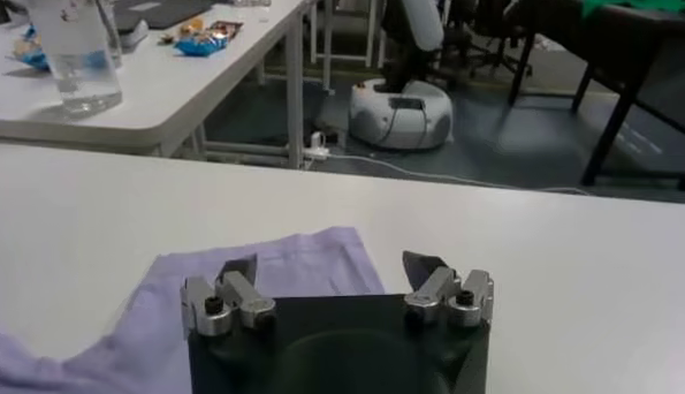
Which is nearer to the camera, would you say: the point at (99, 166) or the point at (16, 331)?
the point at (16, 331)
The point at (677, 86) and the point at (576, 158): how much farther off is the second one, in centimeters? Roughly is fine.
31 centimeters
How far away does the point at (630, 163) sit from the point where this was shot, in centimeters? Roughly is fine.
213 centimeters
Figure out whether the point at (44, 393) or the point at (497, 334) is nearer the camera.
the point at (44, 393)
